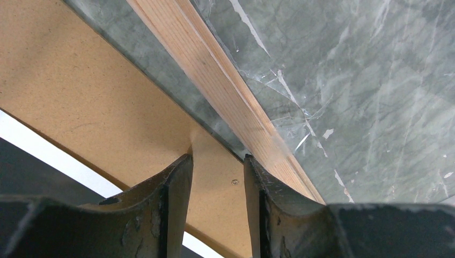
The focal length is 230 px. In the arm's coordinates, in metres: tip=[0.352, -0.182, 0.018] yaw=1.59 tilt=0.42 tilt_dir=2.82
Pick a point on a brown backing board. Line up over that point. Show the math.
Brown backing board: at (76, 92)
Spot straight below the gripper: (216, 151)
Gap right in the image ≈ -0.075 m
Gap up in the image ≈ 0.045 m
Image right, in the arm's axes = (cos(yaw), sin(yaw)) = (cos(1.59), sin(1.59)) = (-0.019, 1.000)
Image up, in the arm's axes = (-sin(yaw), cos(yaw)) = (-1.000, -0.019)
Move = gap right × image right + gap up × image up = -0.075 × (-0.019, 1.000) + 0.045 × (-1.000, -0.019) = (-0.044, -0.076) m
New position = tip + move = (0.352, -0.182) + (-0.044, -0.076) = (0.308, -0.258) m
Distance to move = √((-0.044)² + (-0.076)²) = 0.088 m
Lined up before moving (within 0.02 m)? 0.088 ≥ 0.02, so no
